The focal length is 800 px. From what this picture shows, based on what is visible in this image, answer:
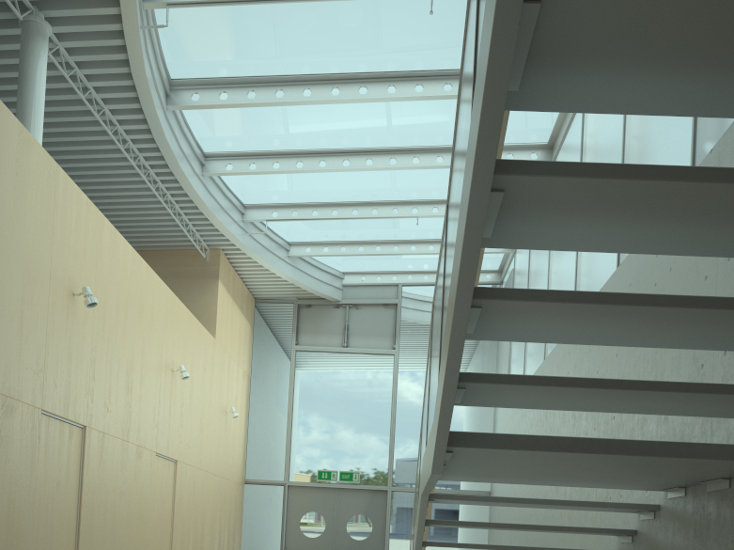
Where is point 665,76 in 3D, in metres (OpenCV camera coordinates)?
(0.67, -0.42, 1.99)

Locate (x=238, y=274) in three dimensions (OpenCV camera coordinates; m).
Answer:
(-2.24, 0.02, 14.57)

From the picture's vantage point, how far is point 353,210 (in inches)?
515

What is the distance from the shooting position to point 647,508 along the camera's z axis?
4.99m

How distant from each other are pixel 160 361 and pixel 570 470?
6849 millimetres

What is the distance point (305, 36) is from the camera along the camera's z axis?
29.0 ft

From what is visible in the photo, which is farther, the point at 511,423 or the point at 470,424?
the point at 470,424

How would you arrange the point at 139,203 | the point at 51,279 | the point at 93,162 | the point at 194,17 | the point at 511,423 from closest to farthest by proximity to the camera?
1. the point at 51,279
2. the point at 194,17
3. the point at 93,162
4. the point at 139,203
5. the point at 511,423

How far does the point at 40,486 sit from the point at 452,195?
4792 mm

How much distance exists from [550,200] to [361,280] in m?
13.8

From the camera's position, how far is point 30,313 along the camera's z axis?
6.56 meters

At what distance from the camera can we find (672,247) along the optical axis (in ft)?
8.14

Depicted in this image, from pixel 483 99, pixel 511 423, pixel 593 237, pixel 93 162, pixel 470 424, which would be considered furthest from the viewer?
pixel 470 424

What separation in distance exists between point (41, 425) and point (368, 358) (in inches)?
368

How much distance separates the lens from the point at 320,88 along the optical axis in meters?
9.57

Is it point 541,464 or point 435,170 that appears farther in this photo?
point 435,170

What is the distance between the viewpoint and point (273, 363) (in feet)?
51.3

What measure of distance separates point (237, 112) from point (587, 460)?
7575 millimetres

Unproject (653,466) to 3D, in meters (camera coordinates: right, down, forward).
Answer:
(1.35, 0.87, 3.66)

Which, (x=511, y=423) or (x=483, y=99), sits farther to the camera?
(x=511, y=423)

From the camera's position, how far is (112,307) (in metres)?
8.36

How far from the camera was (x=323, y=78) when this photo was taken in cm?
954

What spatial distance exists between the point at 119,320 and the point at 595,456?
247 inches
